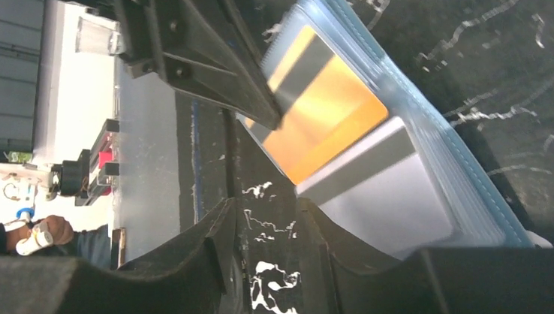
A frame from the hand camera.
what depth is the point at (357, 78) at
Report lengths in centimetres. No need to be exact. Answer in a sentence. Relative to the camera, the point at (357, 78) sits at a depth of 14 centimetres.
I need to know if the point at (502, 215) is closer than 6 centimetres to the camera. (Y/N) N
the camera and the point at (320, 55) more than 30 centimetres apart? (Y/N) N
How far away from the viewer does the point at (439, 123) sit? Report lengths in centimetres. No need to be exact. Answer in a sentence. From the lens, the point at (439, 123) is about 15 centimetres away.
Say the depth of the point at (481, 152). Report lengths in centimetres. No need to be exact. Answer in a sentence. Relative to the camera, the point at (481, 152) sits at a depth of 14 centimetres.
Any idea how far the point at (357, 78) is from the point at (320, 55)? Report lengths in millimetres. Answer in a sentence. The actual distance between the point at (357, 78) and the point at (320, 55) is close to 21 millimetres.
